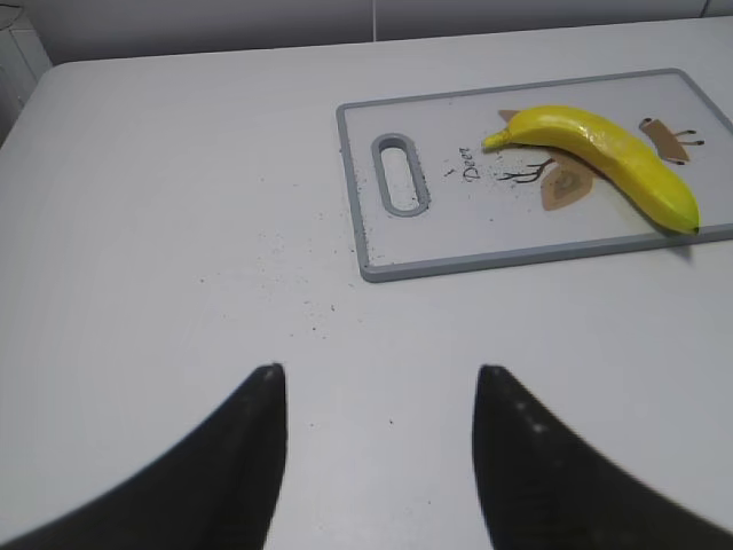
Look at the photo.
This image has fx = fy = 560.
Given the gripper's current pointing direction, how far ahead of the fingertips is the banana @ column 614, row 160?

~36 centimetres

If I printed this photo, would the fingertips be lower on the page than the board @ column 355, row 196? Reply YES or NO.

YES

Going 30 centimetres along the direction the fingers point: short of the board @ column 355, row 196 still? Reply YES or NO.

YES

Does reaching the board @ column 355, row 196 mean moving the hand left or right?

left

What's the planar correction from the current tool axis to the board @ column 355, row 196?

left by 2 centimetres / down by 5 centimetres

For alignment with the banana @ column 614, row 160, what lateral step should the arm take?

right by 20 centimetres

